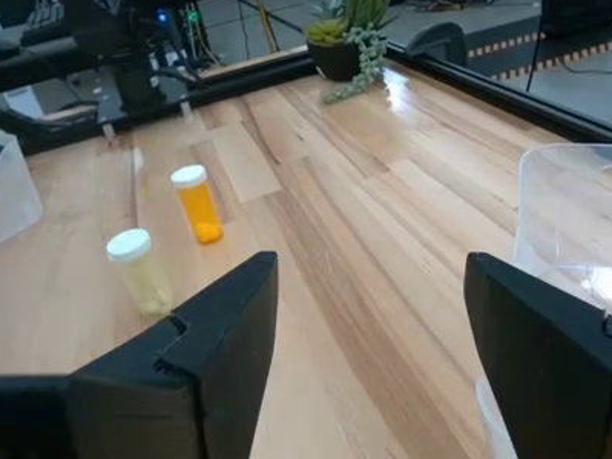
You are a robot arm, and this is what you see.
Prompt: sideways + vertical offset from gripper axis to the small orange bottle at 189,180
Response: Left by 12 centimetres, down by 7 centimetres.

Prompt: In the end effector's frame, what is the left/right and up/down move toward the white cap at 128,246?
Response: Left by 14 centimetres, down by 9 centimetres.

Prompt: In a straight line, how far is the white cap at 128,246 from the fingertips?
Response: Roughly 24 centimetres.

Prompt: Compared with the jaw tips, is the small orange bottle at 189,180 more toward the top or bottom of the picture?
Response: Top.

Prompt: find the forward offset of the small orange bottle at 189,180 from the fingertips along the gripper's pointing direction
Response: Roughly 26 centimetres.

